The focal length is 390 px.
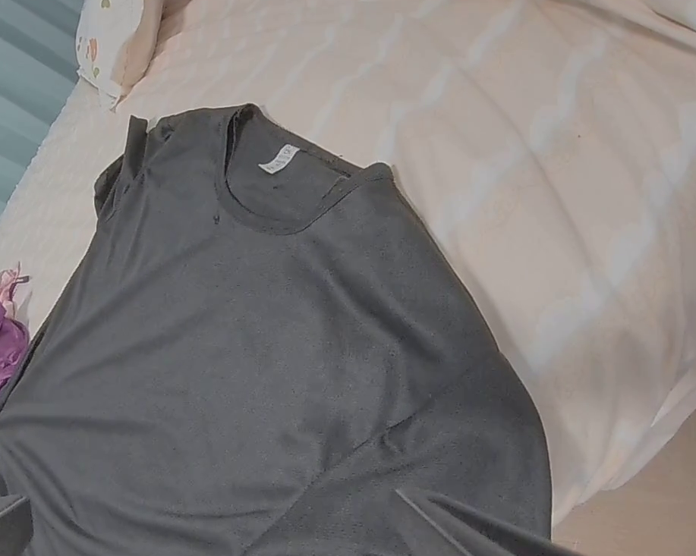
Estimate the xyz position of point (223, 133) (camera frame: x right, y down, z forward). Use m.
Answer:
(-0.111, -0.140, 0.354)

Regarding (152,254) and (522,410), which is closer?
(522,410)

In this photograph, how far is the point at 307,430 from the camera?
0.20 meters

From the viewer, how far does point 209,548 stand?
19.8cm

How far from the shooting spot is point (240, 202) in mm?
311

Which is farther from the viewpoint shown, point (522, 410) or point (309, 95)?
point (309, 95)

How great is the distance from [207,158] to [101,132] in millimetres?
428

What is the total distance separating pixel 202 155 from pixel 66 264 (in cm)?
31.1

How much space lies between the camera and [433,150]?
0.24 meters

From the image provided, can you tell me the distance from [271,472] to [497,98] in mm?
254

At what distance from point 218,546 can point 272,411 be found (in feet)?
0.30

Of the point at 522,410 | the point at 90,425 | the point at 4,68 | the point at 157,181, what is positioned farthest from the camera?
the point at 4,68

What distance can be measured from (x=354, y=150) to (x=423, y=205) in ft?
0.25

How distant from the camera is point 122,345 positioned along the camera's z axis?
327 mm

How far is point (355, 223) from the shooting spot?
0.780 feet

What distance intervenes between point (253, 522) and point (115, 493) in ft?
0.51

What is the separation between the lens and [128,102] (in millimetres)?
571

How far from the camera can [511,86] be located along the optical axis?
238 millimetres

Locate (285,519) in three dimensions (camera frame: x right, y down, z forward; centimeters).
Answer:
(-2.4, 11.9, 17.4)

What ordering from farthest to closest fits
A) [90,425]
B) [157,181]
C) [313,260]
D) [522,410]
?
[157,181] > [90,425] > [313,260] > [522,410]

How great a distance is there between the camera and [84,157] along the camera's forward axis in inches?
24.27

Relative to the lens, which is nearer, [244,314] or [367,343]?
[367,343]

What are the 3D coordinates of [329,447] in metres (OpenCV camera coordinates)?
(-0.006, 0.085, 0.191)
